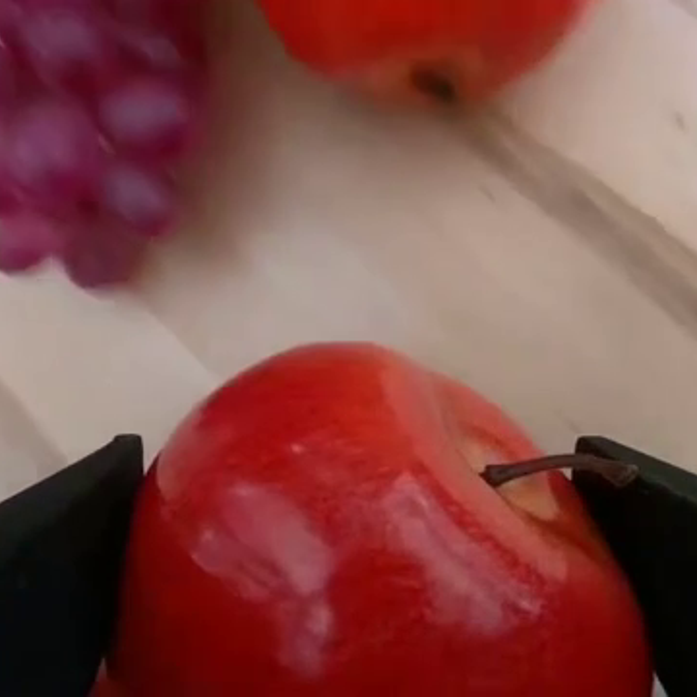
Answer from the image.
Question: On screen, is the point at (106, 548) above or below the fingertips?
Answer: below

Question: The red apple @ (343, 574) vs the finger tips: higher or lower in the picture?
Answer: lower

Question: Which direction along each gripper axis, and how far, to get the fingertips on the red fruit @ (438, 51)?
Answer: right by 1.2cm, up by 6.7cm and forward by 2.9cm

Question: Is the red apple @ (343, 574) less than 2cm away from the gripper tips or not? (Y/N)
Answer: N

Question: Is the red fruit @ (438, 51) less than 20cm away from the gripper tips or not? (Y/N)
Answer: Y

